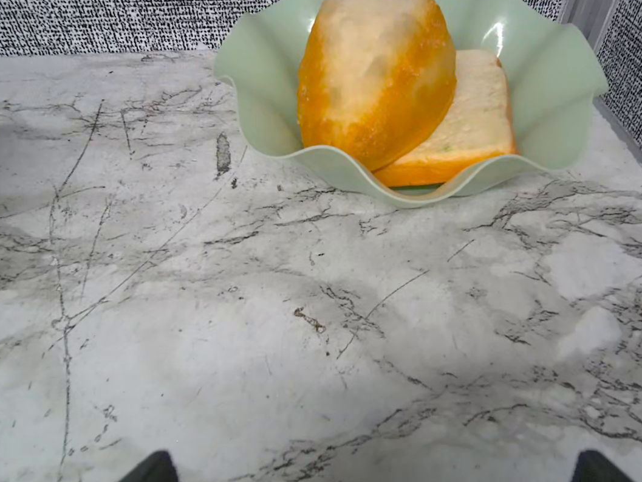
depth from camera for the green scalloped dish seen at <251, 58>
Approximately 26.8 cm.

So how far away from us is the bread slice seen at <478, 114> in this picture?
Close to 21.8 cm.

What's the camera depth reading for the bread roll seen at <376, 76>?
About 20.6 cm from the camera.

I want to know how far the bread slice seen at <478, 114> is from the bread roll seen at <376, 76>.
6.2 cm or so.

